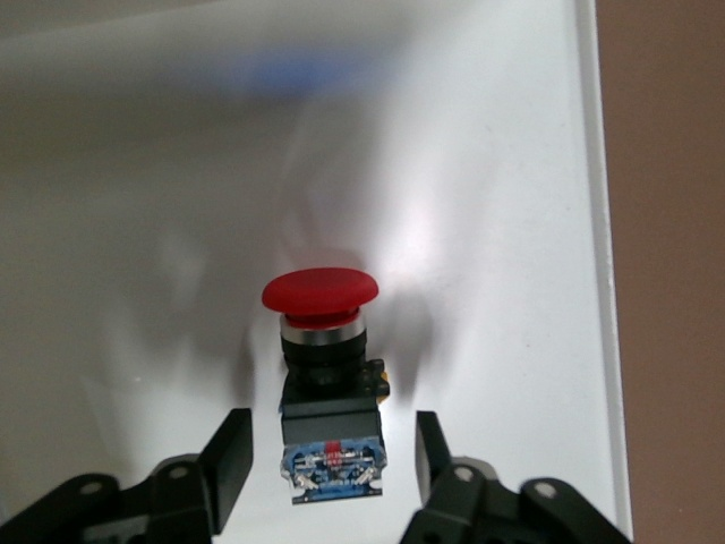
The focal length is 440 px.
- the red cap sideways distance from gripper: 5 mm left.
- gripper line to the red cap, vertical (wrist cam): 54 mm up.
